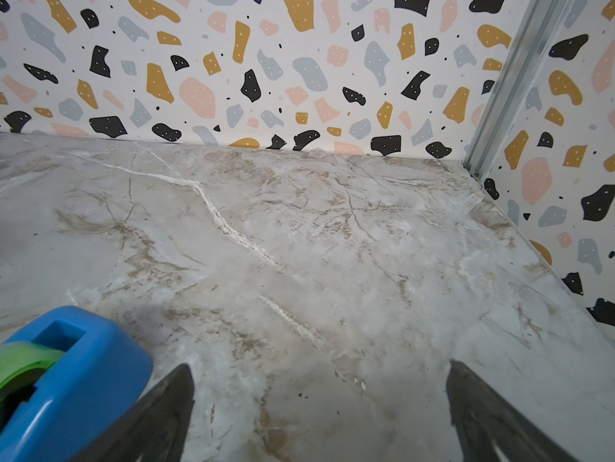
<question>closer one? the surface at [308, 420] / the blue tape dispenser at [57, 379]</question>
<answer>The blue tape dispenser at [57, 379] is closer.</answer>
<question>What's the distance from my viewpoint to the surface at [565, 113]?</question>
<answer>The depth is 0.313 m.</answer>
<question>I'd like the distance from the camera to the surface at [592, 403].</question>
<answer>Depth: 0.172 m.</answer>
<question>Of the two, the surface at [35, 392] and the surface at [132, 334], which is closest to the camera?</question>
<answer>The surface at [35, 392].</answer>
